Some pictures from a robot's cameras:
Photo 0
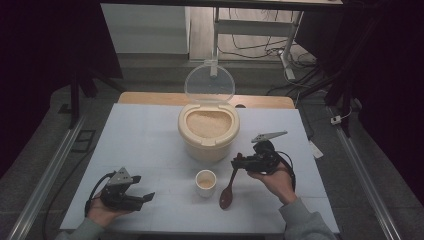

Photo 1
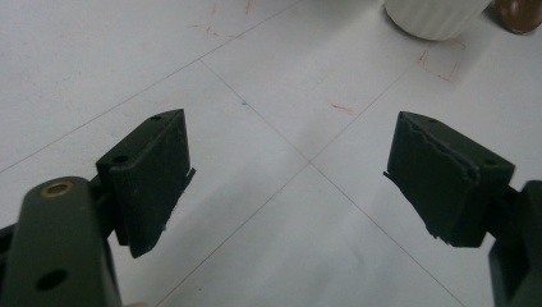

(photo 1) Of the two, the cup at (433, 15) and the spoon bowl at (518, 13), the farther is the spoon bowl.
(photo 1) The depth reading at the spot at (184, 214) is 12.7 centimetres.
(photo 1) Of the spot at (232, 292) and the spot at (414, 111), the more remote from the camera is the spot at (414, 111).
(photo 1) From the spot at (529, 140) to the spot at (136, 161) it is 21.5 centimetres.
